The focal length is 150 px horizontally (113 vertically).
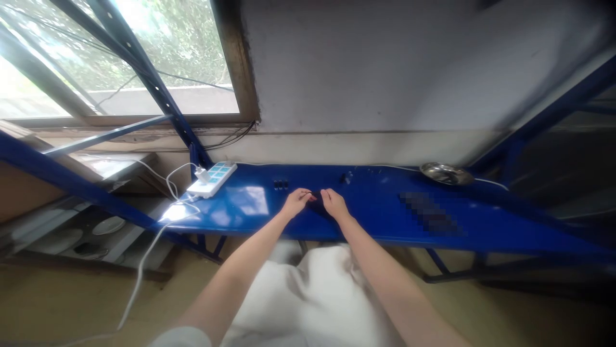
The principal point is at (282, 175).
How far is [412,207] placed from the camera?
0.479 m

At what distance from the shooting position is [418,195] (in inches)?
18.75

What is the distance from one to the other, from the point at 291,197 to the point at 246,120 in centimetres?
41.6

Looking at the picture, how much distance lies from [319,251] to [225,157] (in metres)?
0.612

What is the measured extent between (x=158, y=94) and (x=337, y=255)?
80.1 cm

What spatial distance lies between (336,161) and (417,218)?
359 mm

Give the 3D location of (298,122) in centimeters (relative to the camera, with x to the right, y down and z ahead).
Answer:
(5.9, -26.4, 56.3)

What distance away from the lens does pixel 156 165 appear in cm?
77.5

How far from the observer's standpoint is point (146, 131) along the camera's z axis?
0.671 m

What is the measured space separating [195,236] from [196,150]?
0.516 meters

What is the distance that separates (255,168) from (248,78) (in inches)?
16.25

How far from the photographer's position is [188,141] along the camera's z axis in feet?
2.031

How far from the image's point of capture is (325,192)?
1.399 ft

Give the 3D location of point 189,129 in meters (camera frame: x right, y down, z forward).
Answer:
(-0.366, -0.237, 0.594)

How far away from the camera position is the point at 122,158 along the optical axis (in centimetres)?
66.4

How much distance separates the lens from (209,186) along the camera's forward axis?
53.7 centimetres

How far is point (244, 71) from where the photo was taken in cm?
44.7

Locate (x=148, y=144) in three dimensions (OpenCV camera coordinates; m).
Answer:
(-0.611, -0.185, 0.690)
